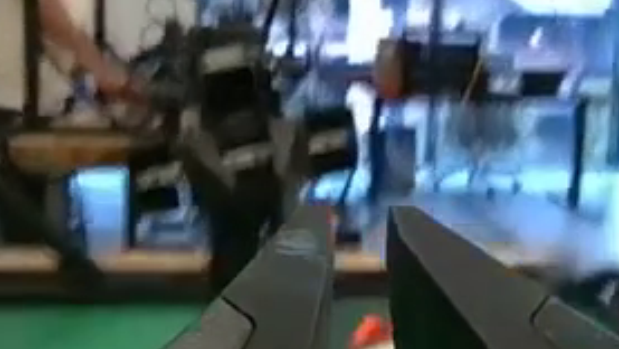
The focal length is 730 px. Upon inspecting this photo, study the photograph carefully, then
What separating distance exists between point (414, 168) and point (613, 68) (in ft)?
4.249

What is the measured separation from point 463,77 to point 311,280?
4110 mm

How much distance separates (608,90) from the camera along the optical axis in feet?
13.770

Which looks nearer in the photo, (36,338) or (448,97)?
(36,338)

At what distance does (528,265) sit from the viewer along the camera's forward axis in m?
0.846

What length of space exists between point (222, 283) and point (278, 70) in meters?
0.244

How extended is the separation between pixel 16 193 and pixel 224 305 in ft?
2.304

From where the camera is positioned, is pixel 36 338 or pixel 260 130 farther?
pixel 36 338

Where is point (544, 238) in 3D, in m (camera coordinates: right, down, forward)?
(1.238, 0.330, 3.871)

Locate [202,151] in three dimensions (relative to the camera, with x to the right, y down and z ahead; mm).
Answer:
(-81, -19, 552)

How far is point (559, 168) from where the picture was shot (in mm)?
4257

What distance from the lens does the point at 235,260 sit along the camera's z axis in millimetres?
731

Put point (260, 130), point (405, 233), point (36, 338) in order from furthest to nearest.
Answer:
1. point (36, 338)
2. point (260, 130)
3. point (405, 233)

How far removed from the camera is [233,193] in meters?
0.532

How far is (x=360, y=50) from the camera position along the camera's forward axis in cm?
409.2

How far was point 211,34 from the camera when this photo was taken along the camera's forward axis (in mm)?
623

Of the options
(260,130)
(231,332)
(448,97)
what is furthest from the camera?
(448,97)

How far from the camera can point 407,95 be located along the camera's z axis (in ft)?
13.341

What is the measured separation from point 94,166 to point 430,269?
1.760 meters

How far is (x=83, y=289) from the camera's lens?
2.446ft

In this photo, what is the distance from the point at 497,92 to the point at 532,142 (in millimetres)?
365

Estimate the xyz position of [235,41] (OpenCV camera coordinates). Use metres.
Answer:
(-0.063, -0.114, 0.613)

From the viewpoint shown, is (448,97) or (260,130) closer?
(260,130)
